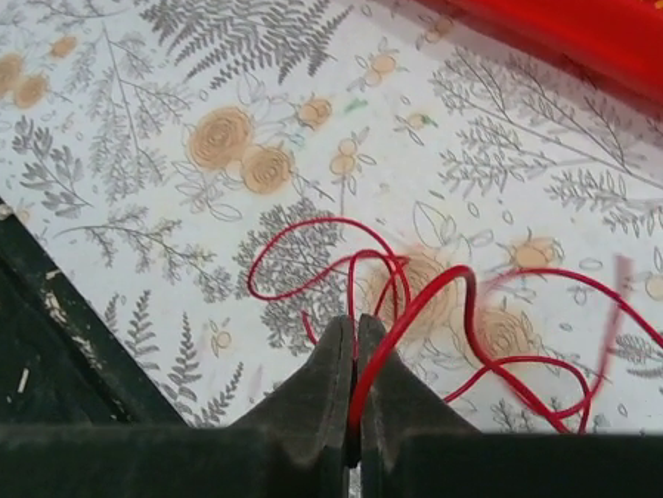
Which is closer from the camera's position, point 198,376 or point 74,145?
point 198,376

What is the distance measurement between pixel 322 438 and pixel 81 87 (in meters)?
0.379

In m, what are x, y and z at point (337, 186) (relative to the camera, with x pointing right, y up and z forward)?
(0.003, 0.030, 0.284)

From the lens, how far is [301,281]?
271 mm

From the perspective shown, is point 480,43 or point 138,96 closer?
point 480,43

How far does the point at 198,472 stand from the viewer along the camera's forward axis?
0.106ft

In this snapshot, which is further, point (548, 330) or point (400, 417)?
point (548, 330)

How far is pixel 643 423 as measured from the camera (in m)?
0.197

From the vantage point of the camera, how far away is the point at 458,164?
264 mm

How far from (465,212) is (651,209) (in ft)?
0.245

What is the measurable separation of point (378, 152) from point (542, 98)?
80 mm

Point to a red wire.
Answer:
(470, 315)

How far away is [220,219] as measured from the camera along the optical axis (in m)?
0.303

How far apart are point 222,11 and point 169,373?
0.226 meters

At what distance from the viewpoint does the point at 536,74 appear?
0.874 feet

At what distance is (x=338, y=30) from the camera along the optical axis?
0.324 m

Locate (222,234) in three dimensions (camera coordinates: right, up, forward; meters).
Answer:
(-0.055, 0.007, 0.299)

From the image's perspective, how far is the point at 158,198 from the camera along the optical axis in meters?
0.325
